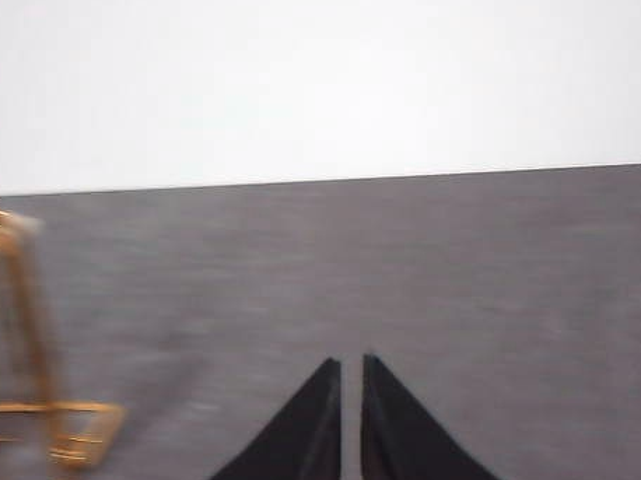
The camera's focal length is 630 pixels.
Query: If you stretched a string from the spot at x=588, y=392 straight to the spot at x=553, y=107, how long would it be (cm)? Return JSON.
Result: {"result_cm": 43.0}
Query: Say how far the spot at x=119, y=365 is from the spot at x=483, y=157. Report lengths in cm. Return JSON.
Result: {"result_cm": 48.6}
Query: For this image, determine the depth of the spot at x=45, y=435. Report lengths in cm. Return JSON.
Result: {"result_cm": 41.4}
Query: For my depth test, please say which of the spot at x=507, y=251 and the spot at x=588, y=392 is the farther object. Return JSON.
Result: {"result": "spot at x=507, y=251"}
